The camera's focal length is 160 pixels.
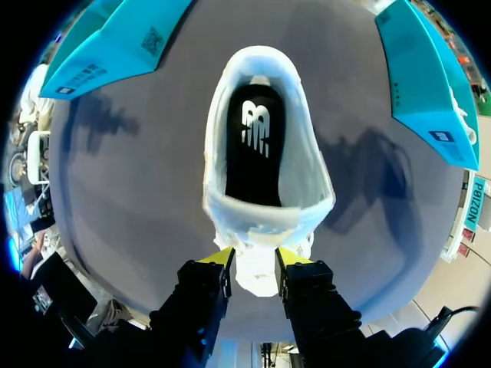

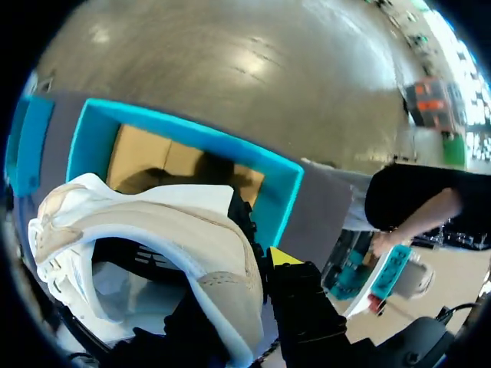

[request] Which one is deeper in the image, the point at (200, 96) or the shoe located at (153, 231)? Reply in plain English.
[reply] Farther: the point at (200, 96)
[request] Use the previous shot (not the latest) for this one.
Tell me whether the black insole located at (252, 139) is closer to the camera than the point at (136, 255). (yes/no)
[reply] Yes
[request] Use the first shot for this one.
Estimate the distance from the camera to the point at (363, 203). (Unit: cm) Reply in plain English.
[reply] Maybe 22.5 centimetres.
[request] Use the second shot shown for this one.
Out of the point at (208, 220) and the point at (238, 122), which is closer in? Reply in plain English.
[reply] The point at (208, 220) is closer to the camera.
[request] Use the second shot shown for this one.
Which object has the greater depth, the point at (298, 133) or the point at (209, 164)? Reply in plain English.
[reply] The farther one is the point at (298, 133).
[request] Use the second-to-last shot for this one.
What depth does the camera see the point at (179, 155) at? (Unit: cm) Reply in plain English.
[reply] Roughly 20.3 centimetres.
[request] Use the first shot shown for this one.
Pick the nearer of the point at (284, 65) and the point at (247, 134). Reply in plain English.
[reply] The point at (284, 65), by the look of it.
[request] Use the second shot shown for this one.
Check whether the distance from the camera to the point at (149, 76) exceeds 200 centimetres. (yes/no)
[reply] No
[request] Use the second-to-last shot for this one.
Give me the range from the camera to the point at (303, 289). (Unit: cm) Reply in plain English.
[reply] Depth: 6.9 centimetres.
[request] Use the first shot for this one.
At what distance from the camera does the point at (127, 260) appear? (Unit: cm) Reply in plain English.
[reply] I'd say 24.7 centimetres.
